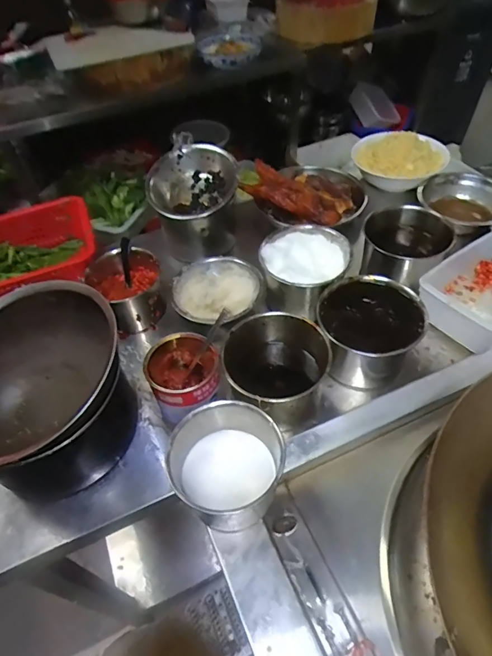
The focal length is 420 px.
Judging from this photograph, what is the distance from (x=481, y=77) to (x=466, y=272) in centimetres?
165.2

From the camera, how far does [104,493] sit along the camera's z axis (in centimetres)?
58.5

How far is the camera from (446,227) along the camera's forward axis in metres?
0.70

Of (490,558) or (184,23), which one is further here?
(184,23)

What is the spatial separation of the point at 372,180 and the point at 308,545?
754 mm

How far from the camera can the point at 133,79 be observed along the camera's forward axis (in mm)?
1242

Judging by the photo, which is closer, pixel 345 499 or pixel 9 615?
pixel 345 499

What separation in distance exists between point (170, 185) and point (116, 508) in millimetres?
555

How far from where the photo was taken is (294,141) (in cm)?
165.7

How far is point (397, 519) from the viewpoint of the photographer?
568 mm

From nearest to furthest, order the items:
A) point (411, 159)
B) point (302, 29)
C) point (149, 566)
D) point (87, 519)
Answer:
point (87, 519) < point (411, 159) < point (149, 566) < point (302, 29)

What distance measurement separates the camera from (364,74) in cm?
187.5

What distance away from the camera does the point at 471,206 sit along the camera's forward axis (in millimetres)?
882

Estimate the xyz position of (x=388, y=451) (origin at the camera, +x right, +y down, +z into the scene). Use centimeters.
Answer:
(21.0, 18.2, 62.6)

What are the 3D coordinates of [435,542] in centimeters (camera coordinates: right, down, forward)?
(18.7, 21.2, 42.0)

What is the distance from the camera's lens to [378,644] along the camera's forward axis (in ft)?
1.59

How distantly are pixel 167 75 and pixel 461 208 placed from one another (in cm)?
96.2

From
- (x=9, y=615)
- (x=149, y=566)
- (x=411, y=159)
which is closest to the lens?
(x=411, y=159)

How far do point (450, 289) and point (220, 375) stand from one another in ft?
1.52

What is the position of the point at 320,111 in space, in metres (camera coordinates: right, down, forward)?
(0.327, -0.950, 1.863)

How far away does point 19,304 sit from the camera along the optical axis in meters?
0.57

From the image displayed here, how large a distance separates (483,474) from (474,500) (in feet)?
0.11

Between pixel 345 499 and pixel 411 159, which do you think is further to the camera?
pixel 411 159
